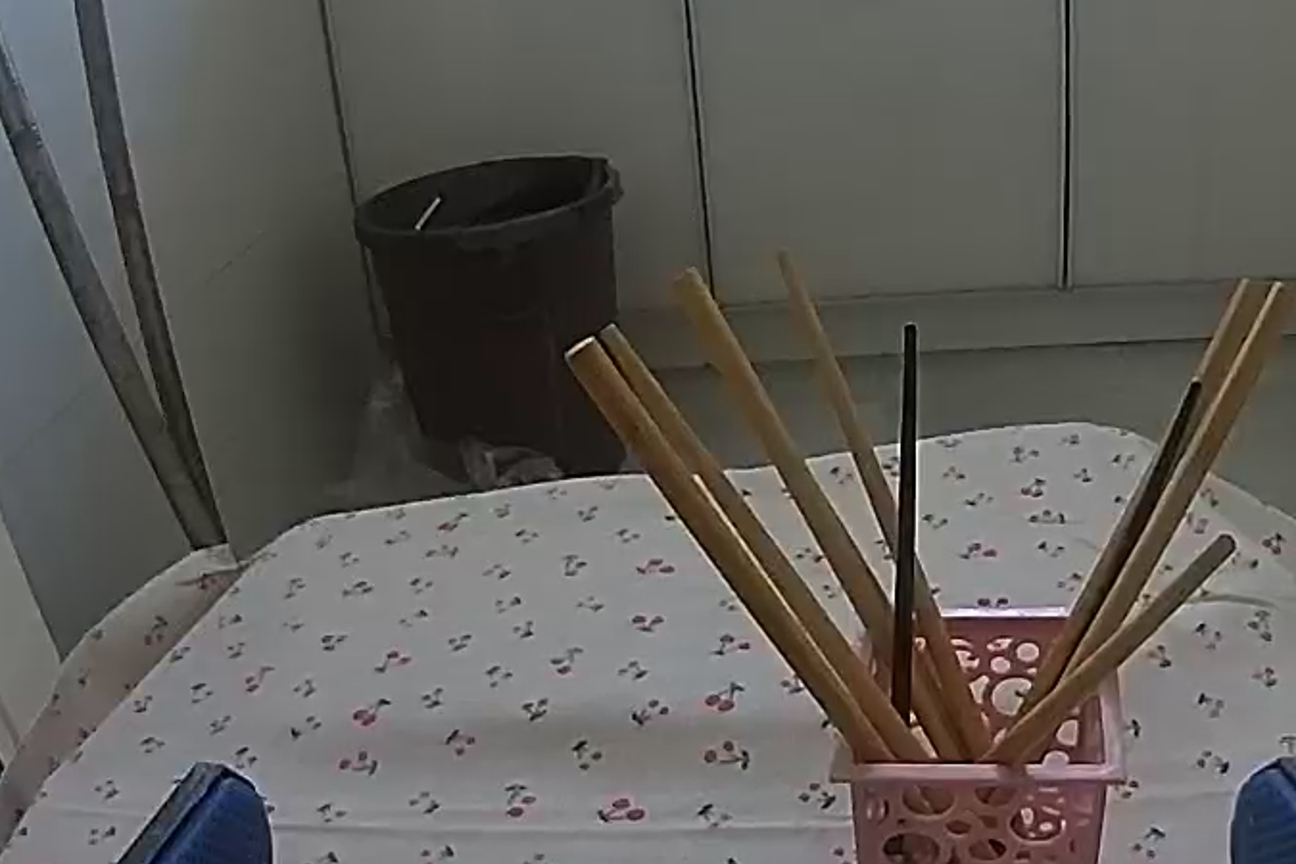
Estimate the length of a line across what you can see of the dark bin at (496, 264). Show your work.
Physical span ≈ 21.6 cm
Edge pixels: (387, 316), (615, 314)
Apparent span = √((615 - 387)² + (316 - 314)²) = 228 px
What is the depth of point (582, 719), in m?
0.47
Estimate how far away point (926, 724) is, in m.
0.35
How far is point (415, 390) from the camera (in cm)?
111.3
